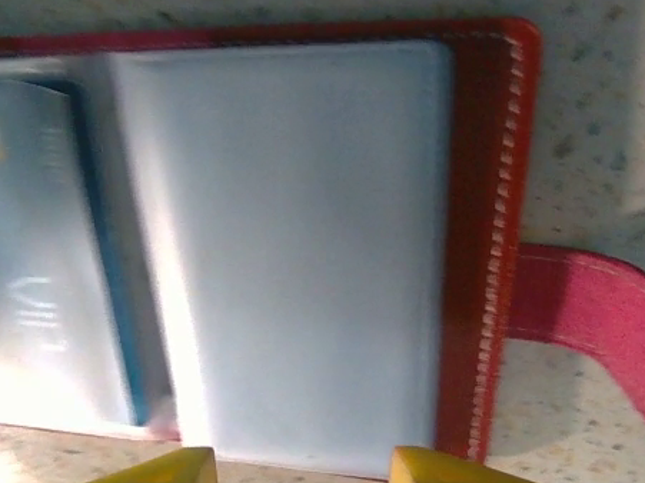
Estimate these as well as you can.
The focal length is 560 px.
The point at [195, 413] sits 133 millimeters from the camera.
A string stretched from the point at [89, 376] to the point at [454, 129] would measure 105 millimeters.
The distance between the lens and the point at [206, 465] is 82 millimeters.
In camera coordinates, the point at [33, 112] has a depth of 112 millimeters.
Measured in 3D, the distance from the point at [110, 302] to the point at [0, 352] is 40 millimeters.
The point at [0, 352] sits 140 millimeters from the camera.
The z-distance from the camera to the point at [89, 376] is 137 millimeters.
